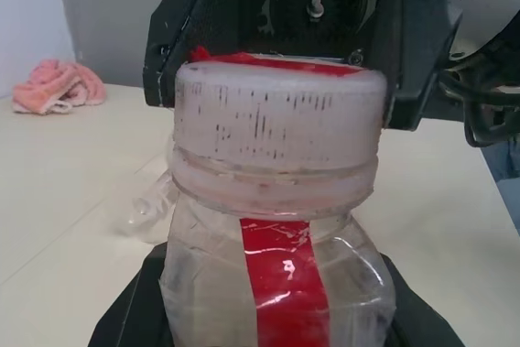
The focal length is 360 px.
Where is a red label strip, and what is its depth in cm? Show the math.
Position in the image: (286, 324)
Edge pixels: (258, 328), (329, 321)
Apparent size = √((329 - 258)² + (328 - 321)²) = 71 px
True size ≈ 1.1 cm
Distance from the camera = focal length · true size / apparent size = 360 · 1.1 / 71 = 5.6 cm
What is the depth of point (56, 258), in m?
0.302
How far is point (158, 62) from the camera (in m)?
0.067
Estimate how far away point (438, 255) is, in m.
0.296
